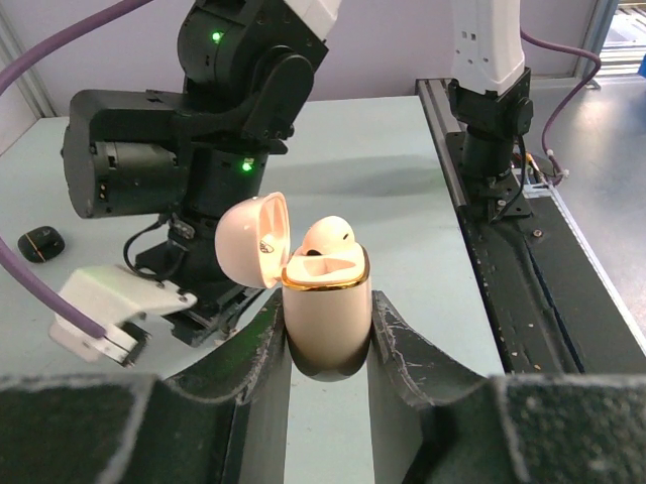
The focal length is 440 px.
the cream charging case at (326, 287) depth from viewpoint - 4.0 inches
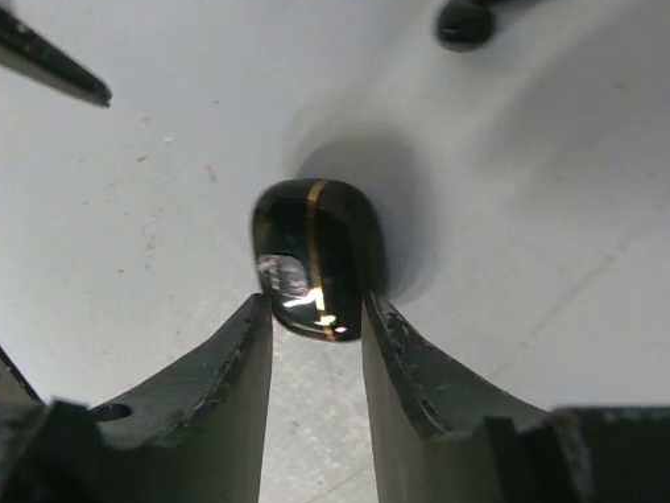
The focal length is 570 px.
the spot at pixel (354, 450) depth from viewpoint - 8.9 inches
